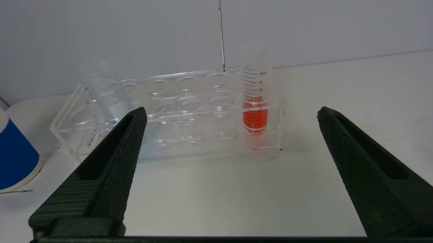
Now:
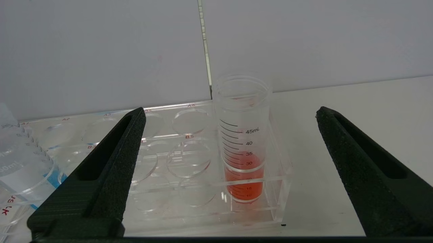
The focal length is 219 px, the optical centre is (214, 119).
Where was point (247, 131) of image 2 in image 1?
[260, 73]
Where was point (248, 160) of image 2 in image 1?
[259, 95]
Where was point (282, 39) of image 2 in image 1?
[279, 23]
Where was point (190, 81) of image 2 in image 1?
[207, 57]
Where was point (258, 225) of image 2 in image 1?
[263, 150]
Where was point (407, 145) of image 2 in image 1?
[369, 100]
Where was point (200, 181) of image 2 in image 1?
[220, 125]
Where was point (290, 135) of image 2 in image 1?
[285, 96]
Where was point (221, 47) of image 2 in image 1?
[232, 29]
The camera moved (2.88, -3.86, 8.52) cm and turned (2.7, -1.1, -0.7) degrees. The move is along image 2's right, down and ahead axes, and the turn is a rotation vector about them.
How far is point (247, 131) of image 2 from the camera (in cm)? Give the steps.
Same point in image 1: (260, 73)
Lens distortion: small
With the camera's turn undone = (260, 73) rotated by (-2.7, 1.1, 0.7) degrees = (264, 84)
Disparity in y = 84 - 131 = -47 px
Pixels from centre = 84 - 119 = -35 px
Depth = (focal length × move down - pixels from centre × move ahead) / disparity = (219 × (-3.86) - (-35) × 8.52) / (-47) = (-845.34 - (-298.2)) / (-47) = -547.14 / (-47) = 11.6 cm
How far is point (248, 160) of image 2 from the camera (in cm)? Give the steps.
Same point in image 1: (259, 95)
Lens distortion: small
With the camera's turn undone = (259, 95) rotated by (-2.7, 1.1, 0.7) degrees = (263, 106)
Disparity in y = 106 - 160 = -54 px
Pixels from centre = 106 - 119 = -13 px
Depth = (focal length × move down - pixels from centre × move ahead) / disparity = (219 × (-3.86) - (-13) × 8.52) / (-54) = (-845.34 - (-110.76)) / (-54) = -734.58 / (-54) = 13.6 cm
